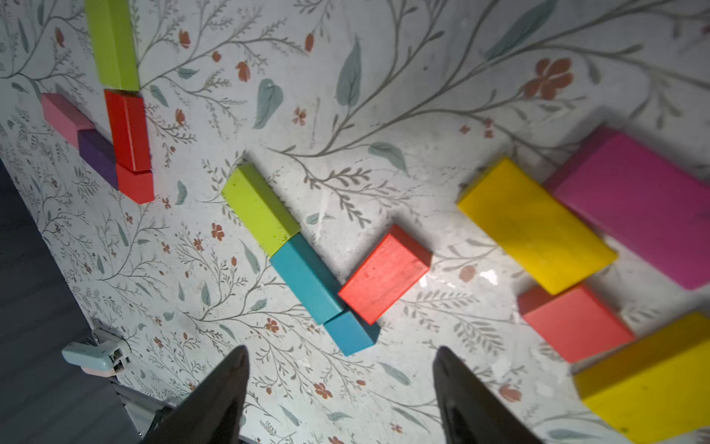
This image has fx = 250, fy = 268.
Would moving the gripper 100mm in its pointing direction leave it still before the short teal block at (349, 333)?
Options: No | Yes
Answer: No
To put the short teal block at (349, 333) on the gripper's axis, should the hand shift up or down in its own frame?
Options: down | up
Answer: down
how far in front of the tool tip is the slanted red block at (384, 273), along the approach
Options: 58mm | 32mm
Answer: 58mm
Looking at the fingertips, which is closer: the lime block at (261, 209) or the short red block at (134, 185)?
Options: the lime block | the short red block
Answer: the lime block
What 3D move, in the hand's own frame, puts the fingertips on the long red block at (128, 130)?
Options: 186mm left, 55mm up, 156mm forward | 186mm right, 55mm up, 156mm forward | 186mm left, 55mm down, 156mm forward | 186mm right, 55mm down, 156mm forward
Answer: 186mm left, 55mm up, 156mm forward
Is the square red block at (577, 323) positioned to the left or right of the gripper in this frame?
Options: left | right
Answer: right
